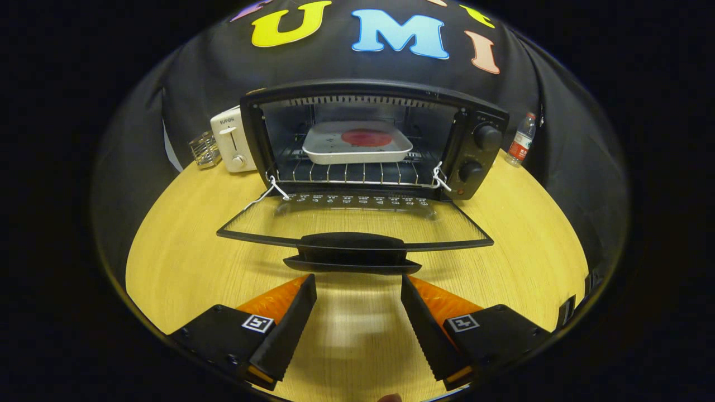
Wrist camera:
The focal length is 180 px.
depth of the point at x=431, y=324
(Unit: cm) 7.3 centimeters
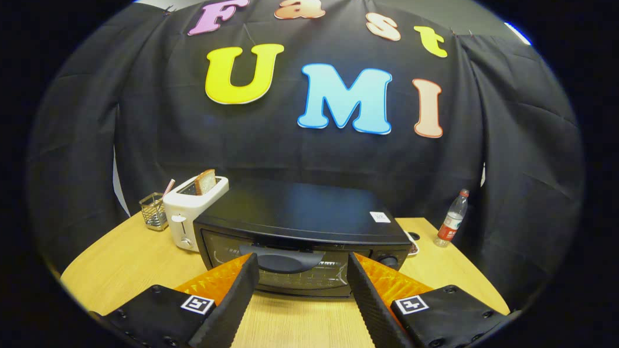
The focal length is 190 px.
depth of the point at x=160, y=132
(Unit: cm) 61.8 centimeters
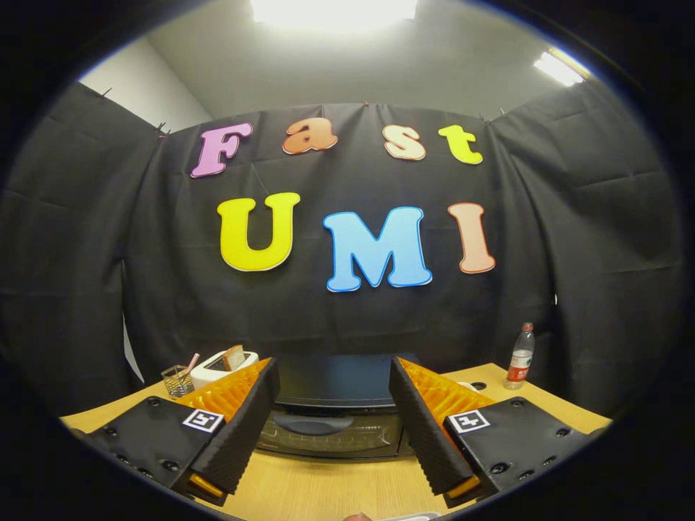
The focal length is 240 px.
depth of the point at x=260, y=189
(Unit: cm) 82.6 centimeters
